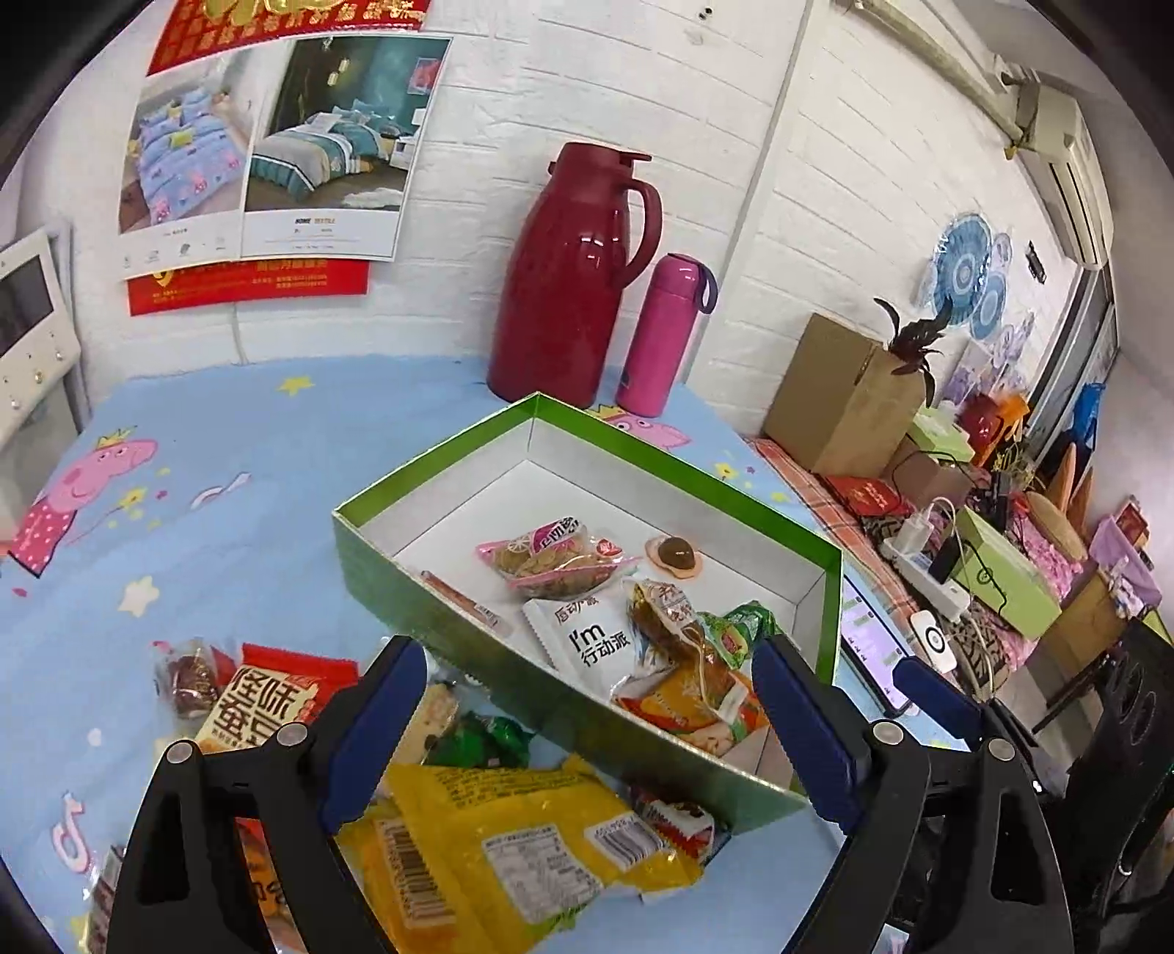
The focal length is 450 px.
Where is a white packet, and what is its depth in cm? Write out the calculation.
Position in the image: (588, 637)
Edge pixels: (547, 652), (635, 641)
Size in the image = √((635 - 547)² + (652 - 641)²) = 89 px
Physical size ≈ 5.0 cm
Distance from the camera = focal length · physical size / size in the image = 450 · 5.0 / 89 = 25.3 cm
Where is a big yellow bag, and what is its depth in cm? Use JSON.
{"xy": [519, 849], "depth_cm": 12.1}
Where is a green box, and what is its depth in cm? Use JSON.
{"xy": [540, 461], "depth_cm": 40.0}
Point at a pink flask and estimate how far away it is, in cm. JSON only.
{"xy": [679, 289], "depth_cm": 43.7}
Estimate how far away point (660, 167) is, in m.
0.443
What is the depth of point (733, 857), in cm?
18.5
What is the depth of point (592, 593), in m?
0.265
